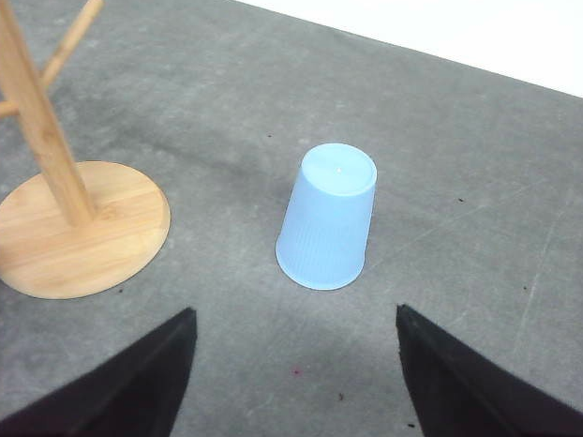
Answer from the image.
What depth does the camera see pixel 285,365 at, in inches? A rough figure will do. Close to 13 in.
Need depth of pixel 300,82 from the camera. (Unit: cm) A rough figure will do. Looks like 58 cm.
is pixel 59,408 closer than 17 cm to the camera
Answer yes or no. yes
